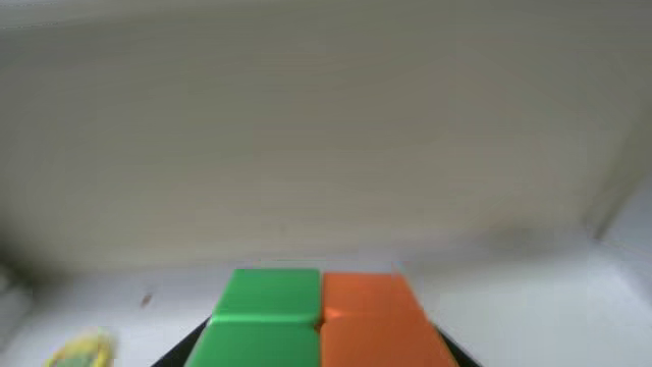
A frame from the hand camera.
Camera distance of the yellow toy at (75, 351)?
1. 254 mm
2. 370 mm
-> 1
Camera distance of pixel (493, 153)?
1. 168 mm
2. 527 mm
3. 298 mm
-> 3
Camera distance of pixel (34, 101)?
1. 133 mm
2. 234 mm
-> 2
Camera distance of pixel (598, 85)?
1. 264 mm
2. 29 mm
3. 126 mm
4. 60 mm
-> 1
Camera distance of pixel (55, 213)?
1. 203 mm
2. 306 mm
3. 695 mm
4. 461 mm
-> 2
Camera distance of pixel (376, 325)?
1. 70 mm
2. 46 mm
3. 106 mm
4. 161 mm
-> 1
